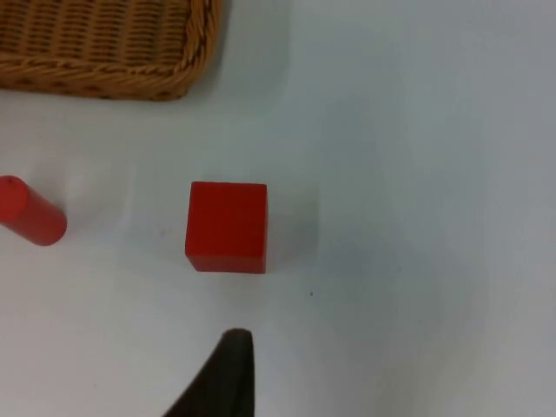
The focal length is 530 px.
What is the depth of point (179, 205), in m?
0.381
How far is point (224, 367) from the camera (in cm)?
9.5
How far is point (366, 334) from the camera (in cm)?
35.2
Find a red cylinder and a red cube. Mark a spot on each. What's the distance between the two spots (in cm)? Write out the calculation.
Red cylinder: at (29, 218), depth ≈ 32.7 cm
Red cube: at (228, 226), depth ≈ 32.2 cm
Gap in the image plane ≈ 12.1 cm
Depth gap = 32.7 − 32.2 = 0.5 cm
Distance = √(gap in the image plane² + depth gap²) = √(12.1² + 0.5²) = 12.1 cm
